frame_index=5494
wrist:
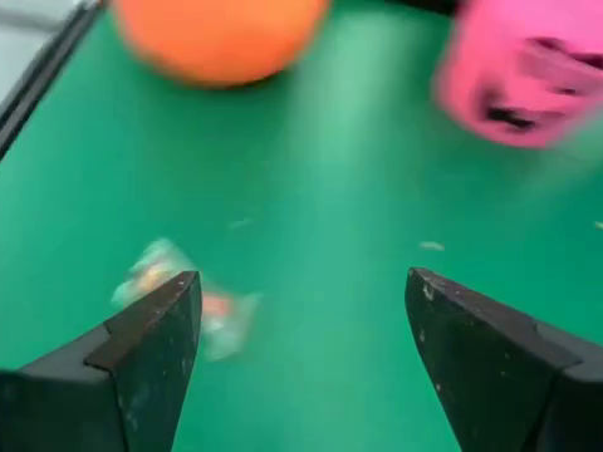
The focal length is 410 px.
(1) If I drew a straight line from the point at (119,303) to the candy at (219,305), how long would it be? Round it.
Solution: 2 in
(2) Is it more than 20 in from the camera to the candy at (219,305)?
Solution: Nope
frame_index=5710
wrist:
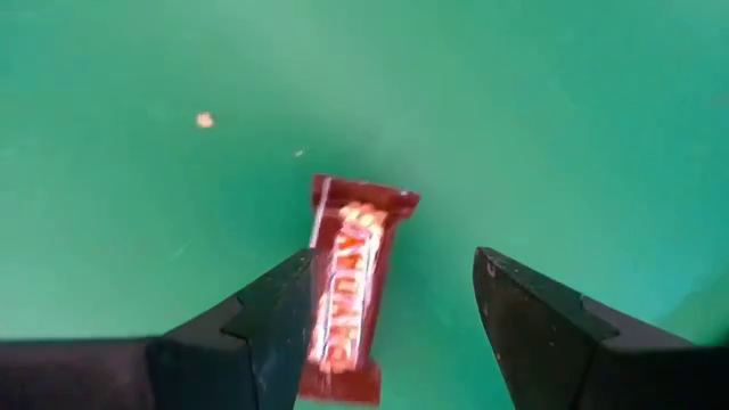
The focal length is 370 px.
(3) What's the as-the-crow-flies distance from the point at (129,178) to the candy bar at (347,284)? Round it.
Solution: 4 in
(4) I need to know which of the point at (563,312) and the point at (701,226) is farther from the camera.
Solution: The point at (701,226)
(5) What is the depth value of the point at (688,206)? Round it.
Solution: 7 in
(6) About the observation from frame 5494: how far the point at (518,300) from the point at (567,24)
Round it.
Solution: 7 in
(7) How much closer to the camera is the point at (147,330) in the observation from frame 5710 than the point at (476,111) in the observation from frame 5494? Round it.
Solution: 6 in
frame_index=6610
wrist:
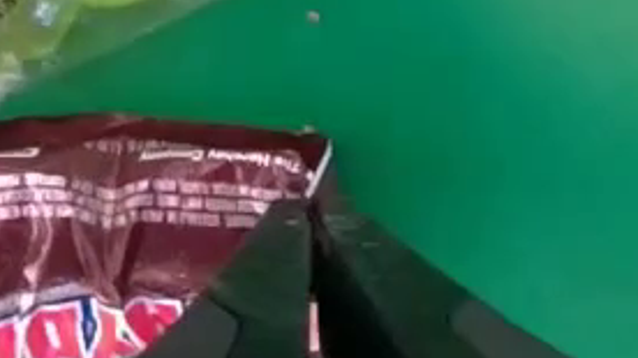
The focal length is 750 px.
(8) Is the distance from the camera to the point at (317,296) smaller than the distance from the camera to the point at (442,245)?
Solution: Yep
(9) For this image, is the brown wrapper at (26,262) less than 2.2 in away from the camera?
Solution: Nope
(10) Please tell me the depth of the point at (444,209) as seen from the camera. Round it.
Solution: 5 in
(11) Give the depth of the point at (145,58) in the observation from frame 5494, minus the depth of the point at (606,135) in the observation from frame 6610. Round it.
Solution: 8 in
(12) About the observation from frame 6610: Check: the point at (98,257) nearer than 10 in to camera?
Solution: Yep
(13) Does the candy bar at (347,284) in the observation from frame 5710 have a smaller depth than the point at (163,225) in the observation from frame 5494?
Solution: Yep
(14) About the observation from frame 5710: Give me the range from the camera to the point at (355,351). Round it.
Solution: 6 in
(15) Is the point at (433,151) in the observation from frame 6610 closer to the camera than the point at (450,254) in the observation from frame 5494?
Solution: Yep
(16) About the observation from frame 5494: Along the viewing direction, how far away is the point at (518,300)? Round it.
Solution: 11 in
